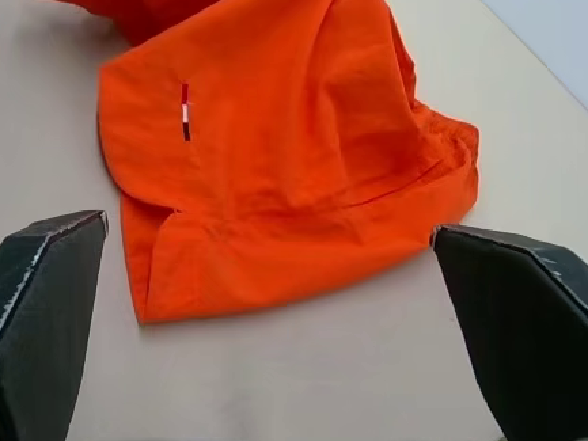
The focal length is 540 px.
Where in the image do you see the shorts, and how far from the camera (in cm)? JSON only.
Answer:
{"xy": [270, 103], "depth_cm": 30.6}

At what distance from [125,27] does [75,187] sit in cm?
10.3

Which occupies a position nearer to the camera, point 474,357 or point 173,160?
point 474,357

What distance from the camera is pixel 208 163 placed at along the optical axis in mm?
280

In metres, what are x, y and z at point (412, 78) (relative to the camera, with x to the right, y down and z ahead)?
(0.079, -0.096, 0.367)

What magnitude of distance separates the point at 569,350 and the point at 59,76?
1.020 ft

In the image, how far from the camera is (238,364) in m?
0.25

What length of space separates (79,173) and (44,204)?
0.03 metres

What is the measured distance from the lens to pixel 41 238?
7.1cm

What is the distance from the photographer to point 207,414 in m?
0.23

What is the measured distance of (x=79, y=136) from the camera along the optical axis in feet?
0.97

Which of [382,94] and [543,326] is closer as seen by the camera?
[543,326]

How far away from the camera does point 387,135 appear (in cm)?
32.0

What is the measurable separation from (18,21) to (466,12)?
0.41 meters

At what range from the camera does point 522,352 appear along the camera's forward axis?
78 mm

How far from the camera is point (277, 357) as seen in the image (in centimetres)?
25.5

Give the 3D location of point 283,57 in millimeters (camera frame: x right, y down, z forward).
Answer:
(-7, -97, 314)

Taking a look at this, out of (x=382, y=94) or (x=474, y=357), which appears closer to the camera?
(x=474, y=357)
